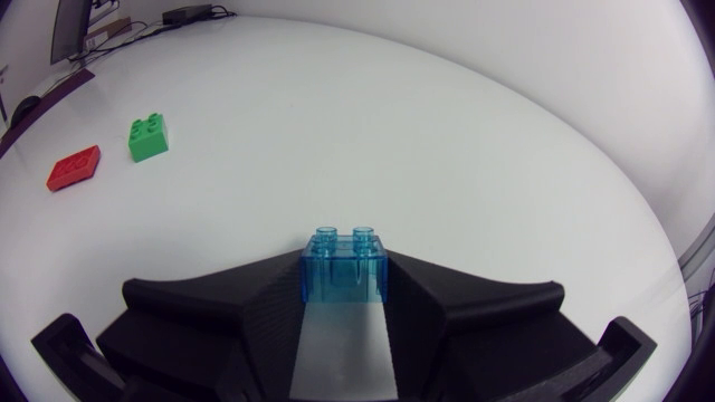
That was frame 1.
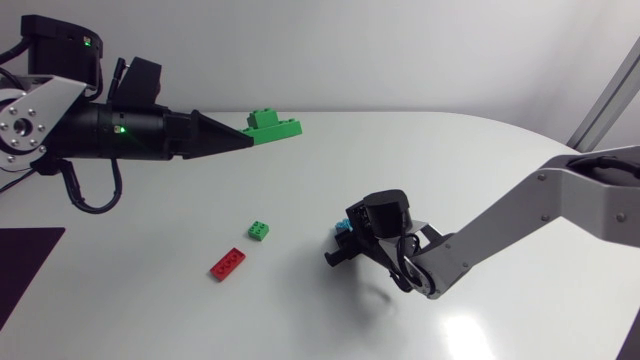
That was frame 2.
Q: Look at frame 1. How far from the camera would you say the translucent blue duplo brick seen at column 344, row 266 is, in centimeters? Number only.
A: 9.9
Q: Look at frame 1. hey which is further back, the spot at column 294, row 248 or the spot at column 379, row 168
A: spot at column 379, row 168
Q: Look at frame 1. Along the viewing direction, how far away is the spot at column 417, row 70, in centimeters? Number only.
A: 36.3
